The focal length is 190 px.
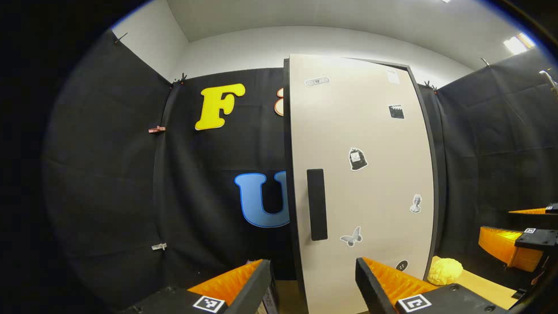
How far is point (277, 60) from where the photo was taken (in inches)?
40.48

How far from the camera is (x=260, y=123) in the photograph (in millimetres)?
933

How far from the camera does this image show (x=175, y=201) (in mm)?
889

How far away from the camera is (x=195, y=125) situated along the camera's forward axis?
950mm

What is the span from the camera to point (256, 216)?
2.799 feet

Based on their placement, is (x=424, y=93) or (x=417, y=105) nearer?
(x=417, y=105)

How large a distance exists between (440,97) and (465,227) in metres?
1.061

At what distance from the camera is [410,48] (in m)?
0.996

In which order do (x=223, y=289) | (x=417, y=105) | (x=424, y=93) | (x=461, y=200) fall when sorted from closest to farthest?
(x=223, y=289) < (x=417, y=105) < (x=461, y=200) < (x=424, y=93)

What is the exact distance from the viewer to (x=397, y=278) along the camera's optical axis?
80 millimetres

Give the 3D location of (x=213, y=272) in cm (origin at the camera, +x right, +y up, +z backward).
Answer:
(-42.4, -71.7, -82.0)

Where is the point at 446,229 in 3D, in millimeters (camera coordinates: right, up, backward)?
(1095, -536, -755)

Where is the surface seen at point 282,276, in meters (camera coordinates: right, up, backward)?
(-0.018, -0.709, -0.793)

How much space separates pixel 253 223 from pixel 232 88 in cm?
83.0

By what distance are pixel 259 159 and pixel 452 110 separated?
50.88 inches

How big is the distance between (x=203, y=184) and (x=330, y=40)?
1332 mm

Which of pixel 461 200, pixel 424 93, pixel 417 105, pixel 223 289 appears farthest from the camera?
pixel 424 93

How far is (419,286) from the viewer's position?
0.060 m

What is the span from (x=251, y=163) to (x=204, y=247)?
582 mm

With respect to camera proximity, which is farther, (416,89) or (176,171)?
(176,171)

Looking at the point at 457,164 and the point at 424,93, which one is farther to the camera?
the point at 424,93

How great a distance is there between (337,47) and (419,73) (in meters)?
0.659

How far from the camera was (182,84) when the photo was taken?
1010 mm
